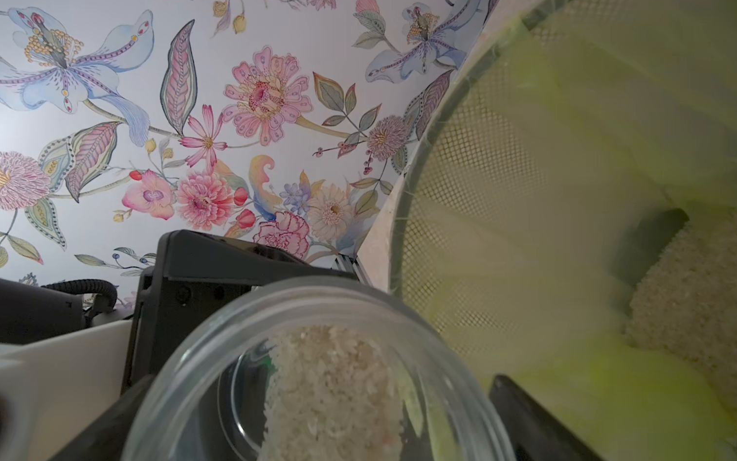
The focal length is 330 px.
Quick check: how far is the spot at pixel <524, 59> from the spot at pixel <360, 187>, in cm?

54.5 cm

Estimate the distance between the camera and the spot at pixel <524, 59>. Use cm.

17.9 cm

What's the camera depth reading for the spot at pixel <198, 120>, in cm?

50.8 cm

